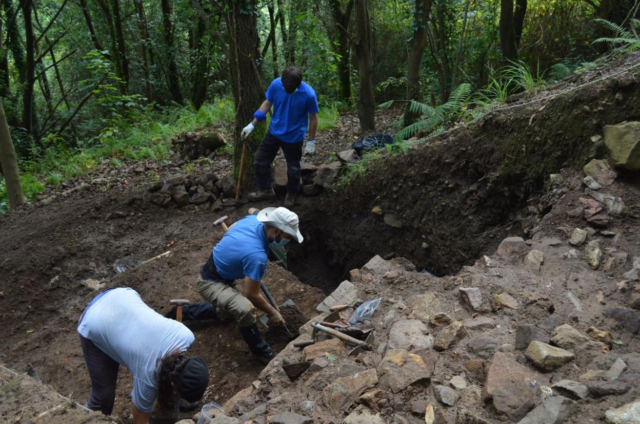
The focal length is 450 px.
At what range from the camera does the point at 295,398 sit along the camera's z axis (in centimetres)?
260

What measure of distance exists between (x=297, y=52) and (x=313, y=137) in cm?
819

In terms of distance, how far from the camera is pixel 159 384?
281 centimetres

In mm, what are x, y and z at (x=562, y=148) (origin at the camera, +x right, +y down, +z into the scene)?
(2253, -592, 4133)

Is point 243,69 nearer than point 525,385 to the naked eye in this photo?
No

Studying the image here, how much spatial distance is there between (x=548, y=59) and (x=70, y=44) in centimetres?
1484

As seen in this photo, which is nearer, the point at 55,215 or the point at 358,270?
the point at 358,270

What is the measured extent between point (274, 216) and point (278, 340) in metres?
1.36

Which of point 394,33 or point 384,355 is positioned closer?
point 384,355

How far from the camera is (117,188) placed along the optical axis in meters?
7.20

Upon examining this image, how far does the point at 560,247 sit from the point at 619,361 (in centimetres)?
135

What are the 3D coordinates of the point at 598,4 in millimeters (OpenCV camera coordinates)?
(5158, -3846, 8258)

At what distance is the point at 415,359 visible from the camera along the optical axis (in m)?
2.54

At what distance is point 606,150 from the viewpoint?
3861 millimetres

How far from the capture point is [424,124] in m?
5.62

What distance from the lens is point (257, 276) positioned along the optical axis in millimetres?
3668

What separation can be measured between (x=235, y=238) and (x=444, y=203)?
8.18 feet

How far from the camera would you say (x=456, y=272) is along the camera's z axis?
4750 millimetres

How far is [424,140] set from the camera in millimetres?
5422

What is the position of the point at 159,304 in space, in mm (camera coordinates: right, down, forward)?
(-1684, 972, 4680)

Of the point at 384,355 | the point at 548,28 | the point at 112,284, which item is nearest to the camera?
the point at 384,355

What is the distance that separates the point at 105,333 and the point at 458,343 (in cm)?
225

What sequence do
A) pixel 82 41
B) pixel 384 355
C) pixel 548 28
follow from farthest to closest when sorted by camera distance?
pixel 82 41, pixel 548 28, pixel 384 355
